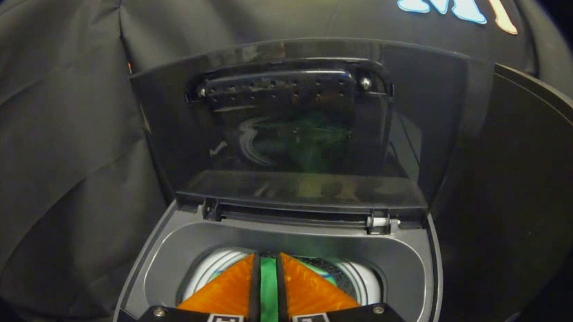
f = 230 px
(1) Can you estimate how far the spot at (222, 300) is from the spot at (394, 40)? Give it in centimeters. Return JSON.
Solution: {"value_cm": 77.2}
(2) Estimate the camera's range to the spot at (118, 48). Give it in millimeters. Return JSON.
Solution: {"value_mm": 422}
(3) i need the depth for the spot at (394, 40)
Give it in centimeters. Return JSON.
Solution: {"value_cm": 54.2}
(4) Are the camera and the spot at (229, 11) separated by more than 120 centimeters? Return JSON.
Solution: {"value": false}
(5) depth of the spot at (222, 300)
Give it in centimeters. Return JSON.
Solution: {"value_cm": 8.5}
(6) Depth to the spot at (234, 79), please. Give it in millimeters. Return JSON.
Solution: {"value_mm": 186}
